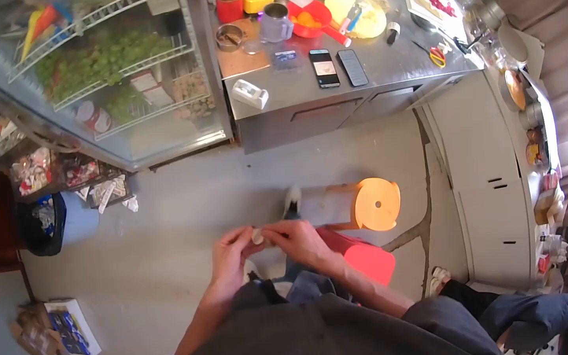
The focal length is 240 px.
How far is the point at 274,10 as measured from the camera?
2.208 ft

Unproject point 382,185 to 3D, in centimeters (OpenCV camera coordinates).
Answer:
(48.1, 4.7, 112.3)

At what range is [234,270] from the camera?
432mm

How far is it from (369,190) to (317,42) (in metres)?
0.709

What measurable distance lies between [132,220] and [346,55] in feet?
4.955

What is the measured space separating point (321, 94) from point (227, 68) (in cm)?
33.2

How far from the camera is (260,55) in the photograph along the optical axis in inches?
30.41

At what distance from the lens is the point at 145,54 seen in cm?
51.5

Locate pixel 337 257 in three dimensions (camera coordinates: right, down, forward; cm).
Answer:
(10.0, 15.1, 43.1)

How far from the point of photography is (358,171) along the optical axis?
1.675 m

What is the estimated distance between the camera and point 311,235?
44.3 cm

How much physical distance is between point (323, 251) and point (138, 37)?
26.68 inches

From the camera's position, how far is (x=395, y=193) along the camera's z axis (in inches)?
45.04

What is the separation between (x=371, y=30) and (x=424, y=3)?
32.4 cm

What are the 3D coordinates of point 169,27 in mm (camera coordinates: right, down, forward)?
(-736, -938, 1195)

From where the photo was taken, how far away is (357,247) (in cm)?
105.8

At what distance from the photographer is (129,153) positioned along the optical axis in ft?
3.513

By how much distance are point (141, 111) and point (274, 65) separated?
517 millimetres
